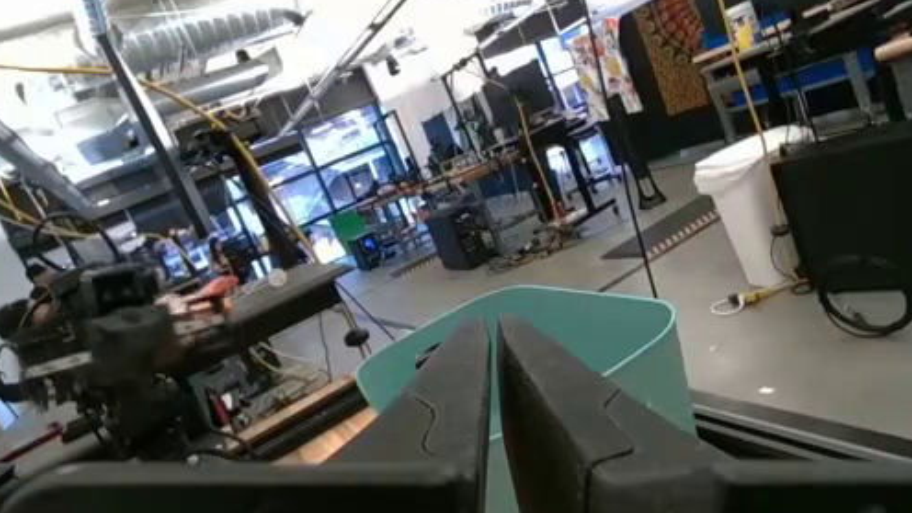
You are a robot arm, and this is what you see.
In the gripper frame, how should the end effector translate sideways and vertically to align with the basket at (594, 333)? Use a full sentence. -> The alignment correction needed for the basket at (594, 333) in gripper coordinates is 11.4 centimeters to the right and 18.9 centimeters down.
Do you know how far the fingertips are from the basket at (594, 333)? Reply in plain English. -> Straight-line range from the fingertips to the basket at (594, 333): 39.6 centimeters.
